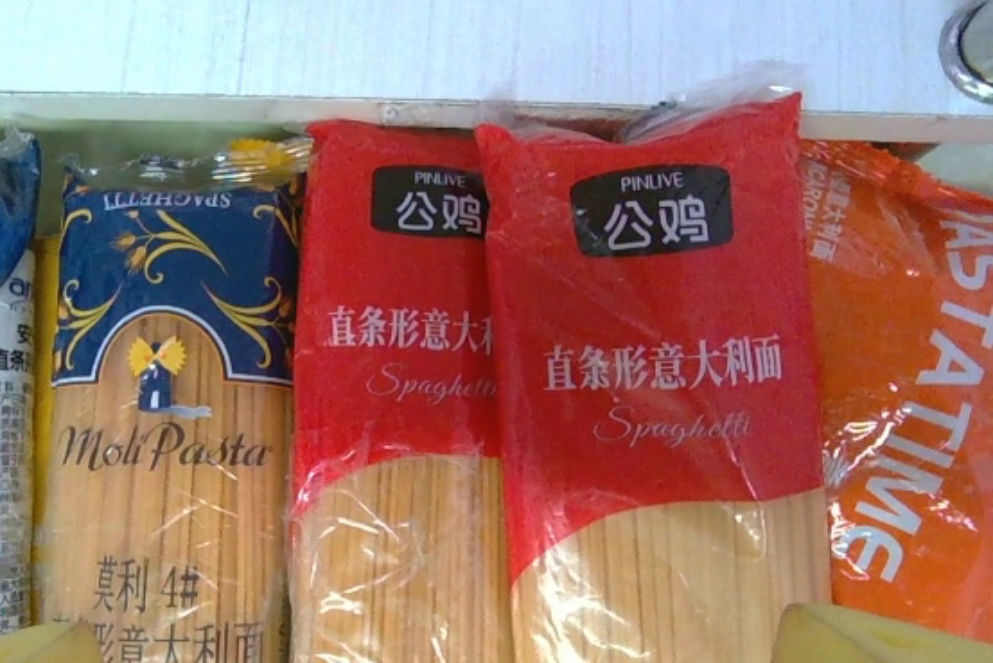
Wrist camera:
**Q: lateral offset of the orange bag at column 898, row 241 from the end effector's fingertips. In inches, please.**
right by 5.2 inches

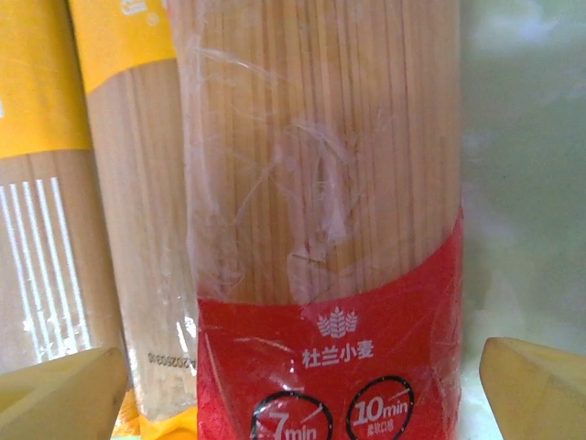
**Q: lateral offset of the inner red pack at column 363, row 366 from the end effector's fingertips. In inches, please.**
right by 0.6 inches

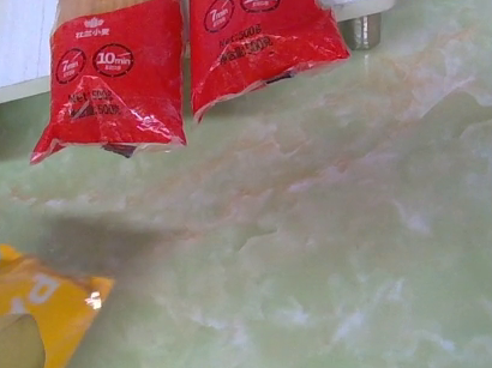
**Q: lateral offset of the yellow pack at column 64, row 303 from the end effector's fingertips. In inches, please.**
left by 3.9 inches

